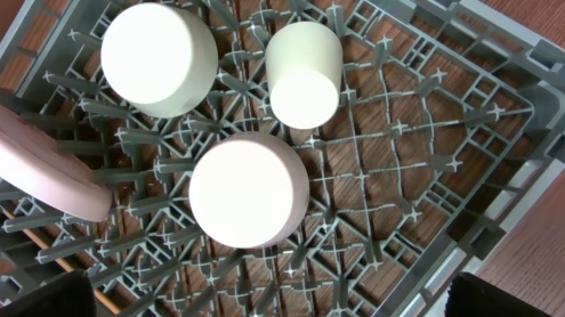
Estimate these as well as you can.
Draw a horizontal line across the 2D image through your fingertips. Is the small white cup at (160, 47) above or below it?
In the 2D image, the small white cup at (160, 47) is above the fingertips.
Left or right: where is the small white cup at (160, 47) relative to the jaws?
The answer is left.
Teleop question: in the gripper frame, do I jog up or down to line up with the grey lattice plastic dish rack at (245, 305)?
The gripper should go down.
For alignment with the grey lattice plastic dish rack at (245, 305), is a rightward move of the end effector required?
no
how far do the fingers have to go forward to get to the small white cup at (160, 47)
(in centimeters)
About 29.3 cm along the axis.
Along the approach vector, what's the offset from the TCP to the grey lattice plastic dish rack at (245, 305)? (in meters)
0.234 m.
